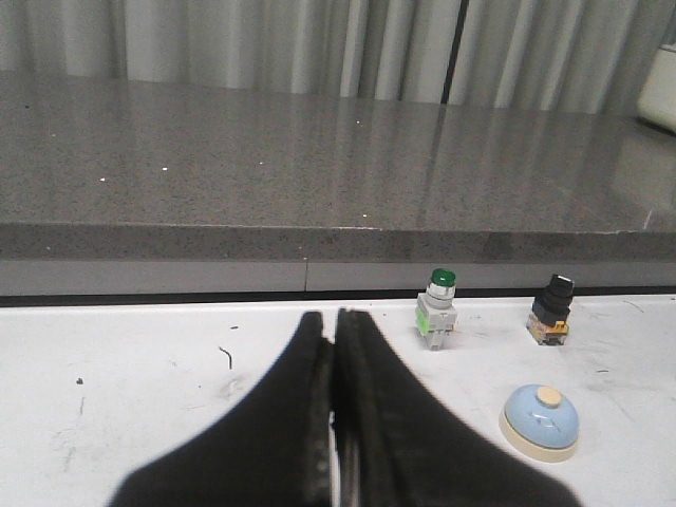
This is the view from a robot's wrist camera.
Give me the depth of the spot at pixel (430, 415). Measure in cm. Answer in JSON.
Answer:
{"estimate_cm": 7.6}
How far off is the spot at pixel (484, 57) from whoever took this picture, in cm? Answer in JSON.
Answer:
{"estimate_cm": 116.9}
Guess how far the spot at pixel (200, 90) is from the lens. Measure in cm. Answer in JSON.
Answer:
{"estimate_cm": 104.0}
What is the depth value of the spot at pixel (564, 404), in cm? Answer in JSON.
Answer:
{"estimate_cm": 43.2}
How far is the spot at pixel (229, 421) from the spot at pixel (430, 415), in cm? Answer in JSON.
Answer:
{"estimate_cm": 2.9}
Compare the depth of the spot at pixel (556, 74) and the spot at pixel (229, 421); which is closer to the camera? Answer in JSON.
Answer:
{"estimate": "spot at pixel (229, 421)"}
Please estimate how far the spot at pixel (564, 404) lies from the spot at pixel (200, 90). Measure in cm. Answer in JSON.
Answer:
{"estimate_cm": 87.5}
